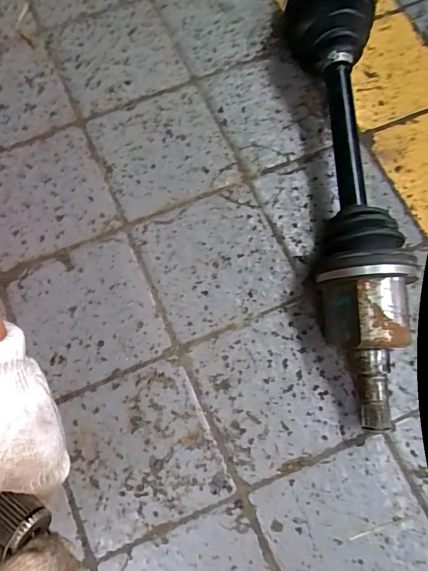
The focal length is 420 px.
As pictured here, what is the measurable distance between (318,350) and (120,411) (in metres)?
0.216

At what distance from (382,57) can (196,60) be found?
0.776 ft

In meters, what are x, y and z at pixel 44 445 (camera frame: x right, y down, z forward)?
(-0.094, 0.089, 0.221)

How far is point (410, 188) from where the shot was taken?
521mm

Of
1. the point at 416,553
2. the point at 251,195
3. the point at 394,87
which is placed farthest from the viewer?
the point at 394,87

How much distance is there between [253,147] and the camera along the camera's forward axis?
518mm

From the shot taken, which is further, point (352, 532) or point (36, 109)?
point (36, 109)

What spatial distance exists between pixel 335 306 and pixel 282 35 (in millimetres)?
350

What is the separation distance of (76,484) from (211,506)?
5.17 inches

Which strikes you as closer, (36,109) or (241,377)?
(241,377)

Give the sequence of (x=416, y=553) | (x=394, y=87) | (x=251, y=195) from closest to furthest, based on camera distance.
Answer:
(x=416, y=553) → (x=251, y=195) → (x=394, y=87)

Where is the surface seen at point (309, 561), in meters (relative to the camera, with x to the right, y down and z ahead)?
(0.088, 0.257, 0.387)

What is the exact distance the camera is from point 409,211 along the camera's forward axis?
515 mm

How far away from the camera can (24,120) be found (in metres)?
0.506

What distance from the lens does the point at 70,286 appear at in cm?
44.8

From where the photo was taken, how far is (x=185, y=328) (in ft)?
1.460

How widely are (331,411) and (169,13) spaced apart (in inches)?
20.97

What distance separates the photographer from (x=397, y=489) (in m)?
0.414

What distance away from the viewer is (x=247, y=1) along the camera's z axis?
0.583 meters

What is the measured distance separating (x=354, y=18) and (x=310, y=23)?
0.046 m

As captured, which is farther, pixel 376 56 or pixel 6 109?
pixel 376 56

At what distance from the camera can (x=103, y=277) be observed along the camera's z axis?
45.4 centimetres

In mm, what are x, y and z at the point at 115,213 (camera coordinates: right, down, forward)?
(-115, -82, 478)
